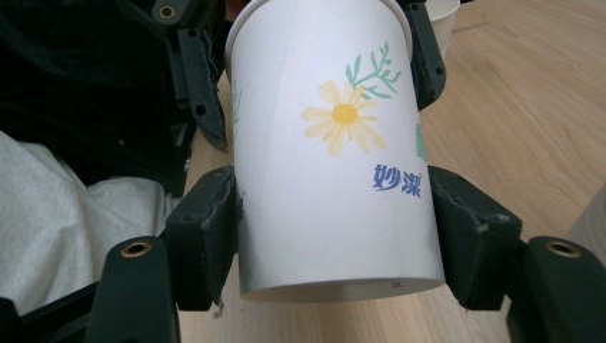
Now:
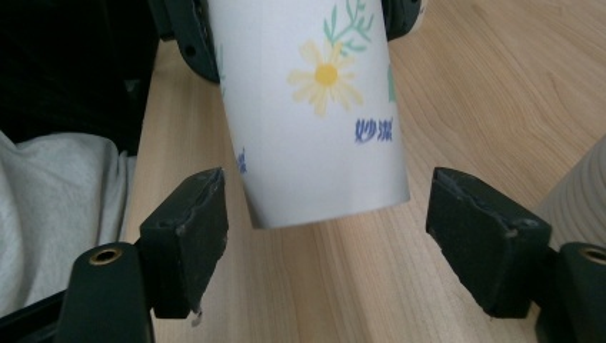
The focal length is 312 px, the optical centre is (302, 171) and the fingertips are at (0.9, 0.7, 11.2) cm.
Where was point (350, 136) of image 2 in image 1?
[368, 180]
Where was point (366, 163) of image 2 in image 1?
[387, 215]
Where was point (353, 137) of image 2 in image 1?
[372, 182]
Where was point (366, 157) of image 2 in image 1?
[387, 208]
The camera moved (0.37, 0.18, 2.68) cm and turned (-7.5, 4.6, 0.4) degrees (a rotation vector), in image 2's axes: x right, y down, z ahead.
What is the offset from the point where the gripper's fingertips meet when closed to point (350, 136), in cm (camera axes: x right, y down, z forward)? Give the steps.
Same point in image 1: (368, 180)
Lens distortion: small
Without the rotation = (368, 180) rotated by (7.5, -4.6, -0.4) degrees = (342, 139)
Parallax in x = 342 − 350 = -8 px, too small to triangulate
Depth by eye ≈ 9.9 cm
Right of the camera = (x − centre x) × depth / focal length = (350 − 302) × 9.9 / 312 = 1.5 cm
Down from the camera = (y − centre y) × depth / focal length = (136 − 171) × 9.9 / 312 = -1.1 cm
Offset = (right, down, depth) − fingertips = (1.5, -1.1, 9.9) − (0.9, 0.7, 11.2) = (0.6, -1.8, -1.3) cm
Is that point where the fingertips would close? no
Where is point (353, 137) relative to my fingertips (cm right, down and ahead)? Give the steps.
Same point in image 1: (372, 182)
Lens distortion: small
Without the rotation = (372, 182) rotated by (7.5, -4.6, -0.4) degrees = (346, 141)
Parallax in x = 346 − 353 = -7 px, too small to triangulate
Depth by eye ≈ 9.9 cm
Right of the camera = (x − centre x) × depth / focal length = (353 − 302) × 9.9 / 312 = 1.6 cm
Down from the camera = (y − centre y) × depth / focal length = (137 − 171) × 9.9 / 312 = -1.1 cm
Offset = (right, down, depth) − fingertips = (1.6, -1.1, 9.9) − (0.9, 0.7, 11.2) = (0.7, -1.8, -1.3) cm
Is that point where the fingertips would close? no
